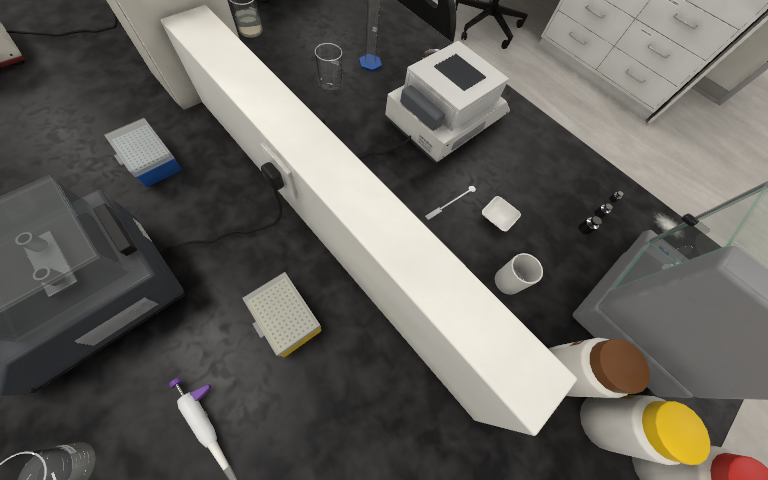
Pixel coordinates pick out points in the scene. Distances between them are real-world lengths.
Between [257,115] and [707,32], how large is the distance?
254.7cm

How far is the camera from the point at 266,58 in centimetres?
92.6

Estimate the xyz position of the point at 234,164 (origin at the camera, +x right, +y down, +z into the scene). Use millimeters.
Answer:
(-360, -182, 759)

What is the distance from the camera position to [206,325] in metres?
0.599

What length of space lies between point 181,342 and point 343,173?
433mm

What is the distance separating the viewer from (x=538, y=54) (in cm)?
247.1

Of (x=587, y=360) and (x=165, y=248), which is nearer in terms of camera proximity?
(x=587, y=360)

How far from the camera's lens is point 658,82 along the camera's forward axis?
6.723ft

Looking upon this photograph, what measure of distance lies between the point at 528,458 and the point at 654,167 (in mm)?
2313

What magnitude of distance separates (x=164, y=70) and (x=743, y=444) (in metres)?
2.555

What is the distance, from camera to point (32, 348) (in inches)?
17.52

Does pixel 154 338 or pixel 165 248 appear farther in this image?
pixel 165 248

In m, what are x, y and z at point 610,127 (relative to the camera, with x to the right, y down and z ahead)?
(1.577, -0.783, 2.194)

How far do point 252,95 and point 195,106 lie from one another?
1.186ft

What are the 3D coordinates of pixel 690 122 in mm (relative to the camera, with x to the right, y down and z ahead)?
(2236, -857, 2299)

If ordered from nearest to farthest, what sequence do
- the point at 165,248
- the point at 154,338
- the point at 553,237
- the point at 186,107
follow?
1. the point at 154,338
2. the point at 165,248
3. the point at 553,237
4. the point at 186,107

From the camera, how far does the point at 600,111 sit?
7.398 feet

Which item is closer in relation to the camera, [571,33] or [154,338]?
[154,338]

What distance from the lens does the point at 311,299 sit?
2.097ft

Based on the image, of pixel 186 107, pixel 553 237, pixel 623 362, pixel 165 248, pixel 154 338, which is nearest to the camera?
pixel 623 362

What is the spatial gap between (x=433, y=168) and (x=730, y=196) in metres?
2.428

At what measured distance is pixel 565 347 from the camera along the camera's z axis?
578 millimetres

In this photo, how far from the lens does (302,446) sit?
533 mm
